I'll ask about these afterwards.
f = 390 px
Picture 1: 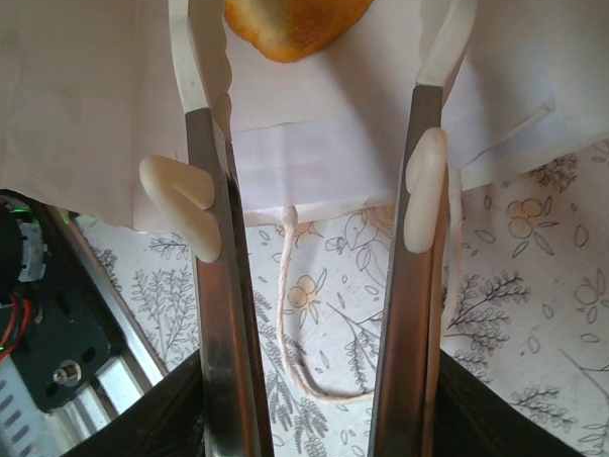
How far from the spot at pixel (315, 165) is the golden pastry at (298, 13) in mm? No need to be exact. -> 69 mm
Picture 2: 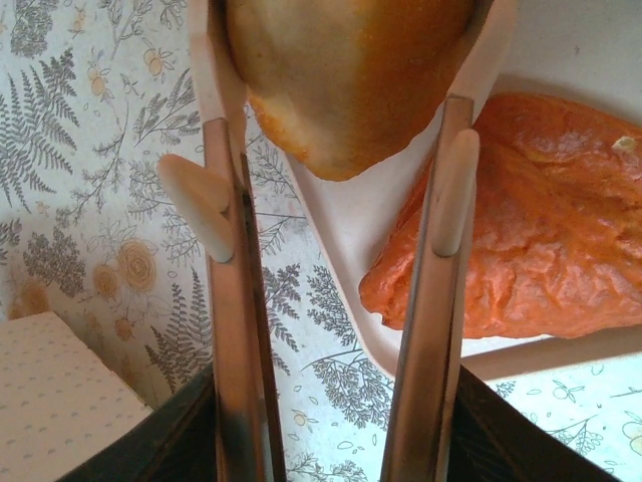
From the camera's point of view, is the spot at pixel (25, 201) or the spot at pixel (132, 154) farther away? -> The spot at pixel (25, 201)
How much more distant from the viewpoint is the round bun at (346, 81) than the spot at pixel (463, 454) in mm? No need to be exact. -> 33 mm
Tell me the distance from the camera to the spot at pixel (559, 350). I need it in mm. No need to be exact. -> 167 mm
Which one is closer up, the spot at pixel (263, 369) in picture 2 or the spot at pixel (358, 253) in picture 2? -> The spot at pixel (263, 369) in picture 2
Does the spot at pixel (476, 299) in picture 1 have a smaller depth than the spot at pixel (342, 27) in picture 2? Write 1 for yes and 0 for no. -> 0
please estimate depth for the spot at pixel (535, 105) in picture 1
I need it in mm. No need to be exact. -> 161 mm
